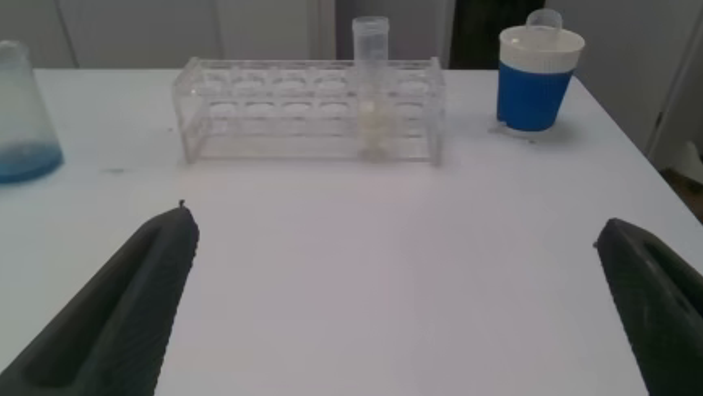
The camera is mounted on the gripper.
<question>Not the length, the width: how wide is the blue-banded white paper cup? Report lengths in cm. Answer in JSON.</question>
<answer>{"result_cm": 6.7}</answer>
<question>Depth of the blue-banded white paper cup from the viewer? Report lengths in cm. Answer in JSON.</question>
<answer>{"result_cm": 48.2}</answer>
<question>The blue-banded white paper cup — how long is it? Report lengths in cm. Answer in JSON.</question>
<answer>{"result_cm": 11.3}</answer>
